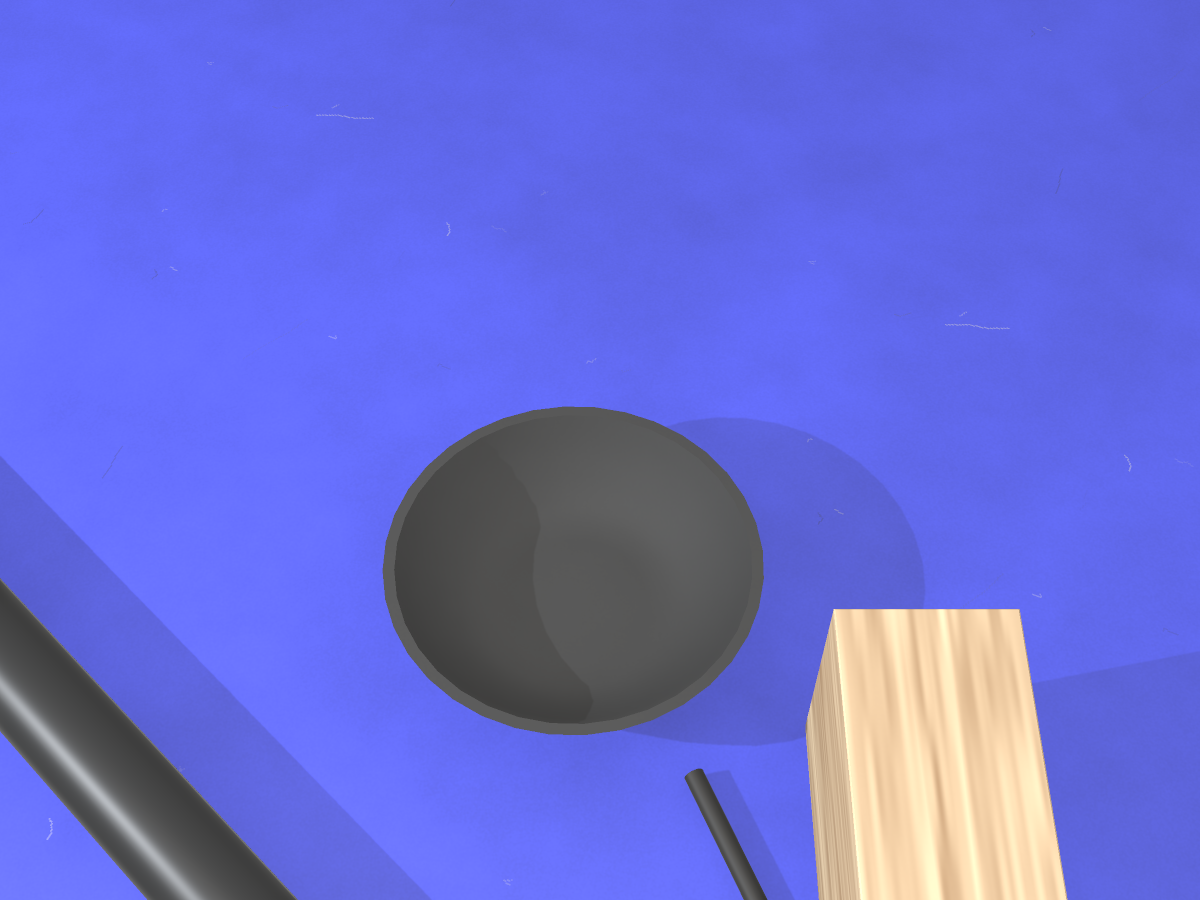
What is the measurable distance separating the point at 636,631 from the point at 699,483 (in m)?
0.04

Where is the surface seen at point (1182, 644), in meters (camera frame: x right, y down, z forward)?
(0.156, 0.052, 0.448)

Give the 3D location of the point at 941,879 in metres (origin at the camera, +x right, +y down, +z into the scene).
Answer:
(0.070, 0.089, 0.346)

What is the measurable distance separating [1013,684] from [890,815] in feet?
0.14

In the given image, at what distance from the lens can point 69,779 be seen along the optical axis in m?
0.40

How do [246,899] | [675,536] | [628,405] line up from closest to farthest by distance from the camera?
[246,899]
[675,536]
[628,405]

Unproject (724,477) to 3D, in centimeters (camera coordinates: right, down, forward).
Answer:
(3.3, 0.7, 44.6)

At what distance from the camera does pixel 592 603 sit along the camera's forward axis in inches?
17.69

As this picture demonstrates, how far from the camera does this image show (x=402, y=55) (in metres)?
0.58

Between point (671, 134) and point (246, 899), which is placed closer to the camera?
point (246, 899)

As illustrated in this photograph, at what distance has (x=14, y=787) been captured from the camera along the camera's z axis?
0.42 meters

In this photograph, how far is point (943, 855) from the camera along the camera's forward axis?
0.35 metres

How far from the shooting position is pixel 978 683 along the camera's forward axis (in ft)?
1.22

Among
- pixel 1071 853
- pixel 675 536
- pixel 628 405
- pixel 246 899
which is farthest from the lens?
pixel 628 405

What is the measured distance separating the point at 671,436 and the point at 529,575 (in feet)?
0.18

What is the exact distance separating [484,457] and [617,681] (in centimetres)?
7.1

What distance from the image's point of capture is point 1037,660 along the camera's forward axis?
0.45 meters

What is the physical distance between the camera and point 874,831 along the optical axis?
0.35m

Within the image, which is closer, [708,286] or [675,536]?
[675,536]

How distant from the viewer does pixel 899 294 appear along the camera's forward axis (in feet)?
1.69

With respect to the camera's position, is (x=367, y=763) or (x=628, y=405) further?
(x=628, y=405)

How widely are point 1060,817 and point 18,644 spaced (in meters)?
0.26
